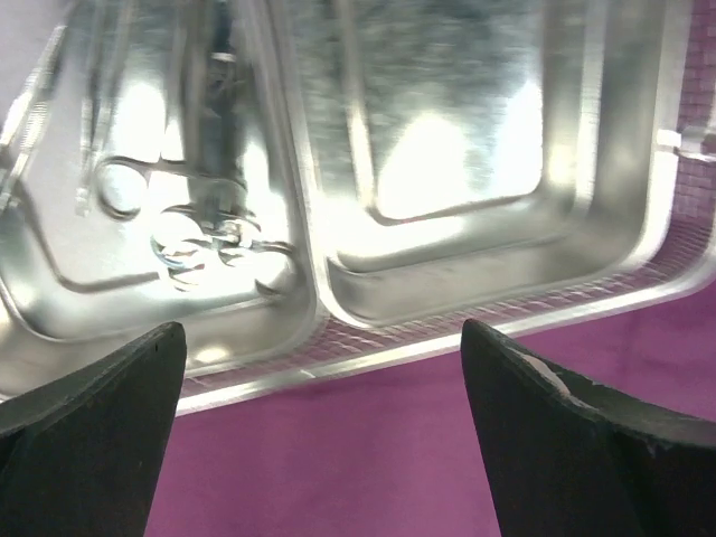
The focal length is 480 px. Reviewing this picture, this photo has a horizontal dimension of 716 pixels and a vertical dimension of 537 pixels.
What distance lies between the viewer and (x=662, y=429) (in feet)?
0.23

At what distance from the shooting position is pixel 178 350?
0.14 metres

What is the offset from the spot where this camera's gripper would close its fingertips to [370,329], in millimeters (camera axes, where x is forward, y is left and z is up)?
(65, -17, -8)

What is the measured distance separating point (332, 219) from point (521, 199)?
101 mm

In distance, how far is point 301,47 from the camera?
20.7 centimetres

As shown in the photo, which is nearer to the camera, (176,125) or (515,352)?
(515,352)

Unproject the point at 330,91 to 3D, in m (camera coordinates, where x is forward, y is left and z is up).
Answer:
(0.217, 0.013, 0.080)

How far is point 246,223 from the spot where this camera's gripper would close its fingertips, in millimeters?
101

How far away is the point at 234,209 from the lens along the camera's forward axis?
22.7 centimetres

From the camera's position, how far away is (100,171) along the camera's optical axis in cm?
20.9

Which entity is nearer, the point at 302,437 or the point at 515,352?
the point at 515,352

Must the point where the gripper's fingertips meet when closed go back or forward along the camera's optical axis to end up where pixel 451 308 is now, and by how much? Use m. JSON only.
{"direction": "forward", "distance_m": 0.074}

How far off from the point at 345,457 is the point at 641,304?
193mm

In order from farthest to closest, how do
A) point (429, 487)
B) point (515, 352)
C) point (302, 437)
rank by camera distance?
1. point (429, 487)
2. point (302, 437)
3. point (515, 352)

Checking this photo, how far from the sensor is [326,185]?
0.23 metres

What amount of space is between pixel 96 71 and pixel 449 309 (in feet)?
0.60

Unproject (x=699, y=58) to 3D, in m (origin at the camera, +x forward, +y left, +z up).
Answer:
(0.192, -0.130, 0.080)

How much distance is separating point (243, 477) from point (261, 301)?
0.13 metres

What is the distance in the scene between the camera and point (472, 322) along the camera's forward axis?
0.464ft

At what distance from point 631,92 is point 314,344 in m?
0.18

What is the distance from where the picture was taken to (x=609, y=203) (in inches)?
9.87

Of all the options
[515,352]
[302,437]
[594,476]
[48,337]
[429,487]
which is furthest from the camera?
[429,487]

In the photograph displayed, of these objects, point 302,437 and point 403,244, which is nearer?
point 403,244

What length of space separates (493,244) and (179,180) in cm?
16.5

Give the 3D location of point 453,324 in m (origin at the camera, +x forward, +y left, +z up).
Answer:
(0.216, -0.042, -0.025)

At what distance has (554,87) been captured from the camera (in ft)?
0.79

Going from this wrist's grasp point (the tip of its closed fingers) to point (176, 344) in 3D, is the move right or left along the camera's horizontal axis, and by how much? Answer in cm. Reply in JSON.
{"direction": "left", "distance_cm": 4.0}
